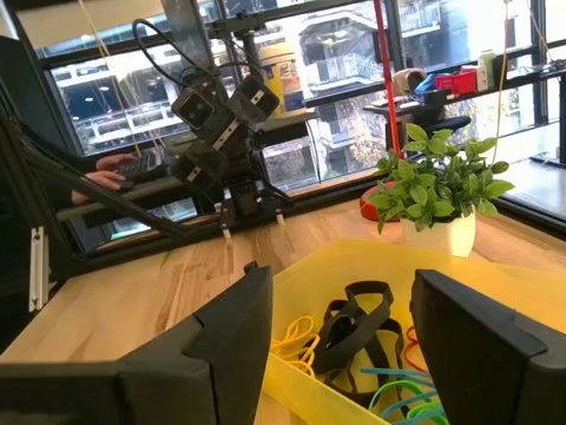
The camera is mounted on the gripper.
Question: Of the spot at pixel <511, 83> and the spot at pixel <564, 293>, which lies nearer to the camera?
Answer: the spot at pixel <564, 293>

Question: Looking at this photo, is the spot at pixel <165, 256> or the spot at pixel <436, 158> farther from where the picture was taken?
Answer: the spot at pixel <165, 256>

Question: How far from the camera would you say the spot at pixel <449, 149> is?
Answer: 15.3 in

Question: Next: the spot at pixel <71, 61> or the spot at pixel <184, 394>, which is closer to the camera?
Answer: the spot at pixel <184, 394>

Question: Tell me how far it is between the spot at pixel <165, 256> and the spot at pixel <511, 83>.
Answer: 106.8 in

